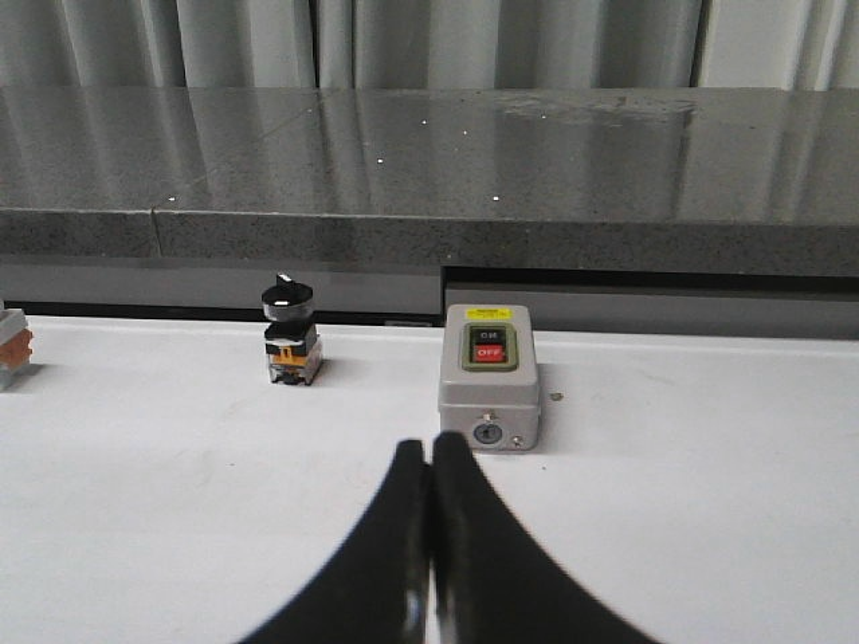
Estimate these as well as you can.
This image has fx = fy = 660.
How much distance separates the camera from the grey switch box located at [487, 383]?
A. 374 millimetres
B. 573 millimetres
A.
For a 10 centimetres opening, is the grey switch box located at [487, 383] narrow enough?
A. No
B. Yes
B.
